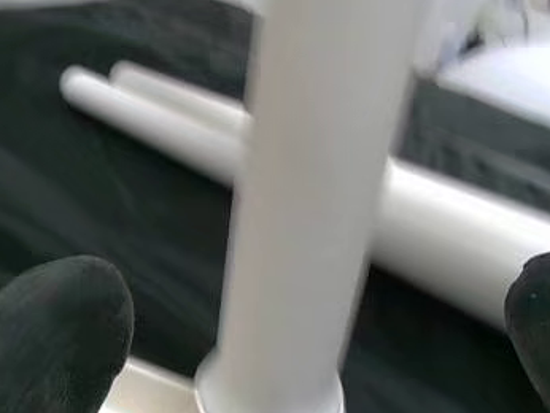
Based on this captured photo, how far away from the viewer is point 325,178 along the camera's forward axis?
149 millimetres

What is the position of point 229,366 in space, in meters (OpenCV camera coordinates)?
(-0.013, 0.045, 0.180)

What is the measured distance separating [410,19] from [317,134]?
30mm

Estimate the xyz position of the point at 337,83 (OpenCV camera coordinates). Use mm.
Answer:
(13, -25, 137)

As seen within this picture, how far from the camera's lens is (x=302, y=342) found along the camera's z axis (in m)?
0.174

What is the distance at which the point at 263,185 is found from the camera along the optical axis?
0.154 m

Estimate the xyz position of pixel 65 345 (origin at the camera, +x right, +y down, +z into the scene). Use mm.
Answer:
(-24, 16, 75)

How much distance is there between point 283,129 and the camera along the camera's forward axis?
0.475 feet

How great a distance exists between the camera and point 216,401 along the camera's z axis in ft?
0.609

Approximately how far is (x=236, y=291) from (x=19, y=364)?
0.347 ft

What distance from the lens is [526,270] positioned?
9.9cm

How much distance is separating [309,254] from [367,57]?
4.9 centimetres

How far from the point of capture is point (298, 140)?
145mm

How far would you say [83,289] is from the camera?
85 millimetres

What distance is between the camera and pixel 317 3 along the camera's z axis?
13.0 cm
